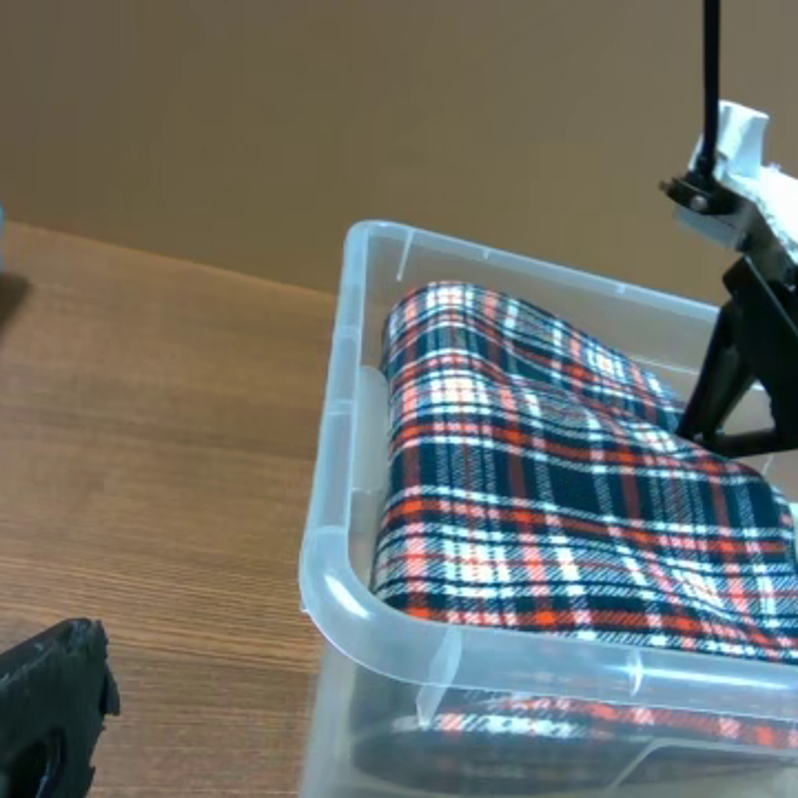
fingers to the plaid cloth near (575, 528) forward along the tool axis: 0.132 meters
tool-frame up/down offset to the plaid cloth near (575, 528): down 0.076 meters
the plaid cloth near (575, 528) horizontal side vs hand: right
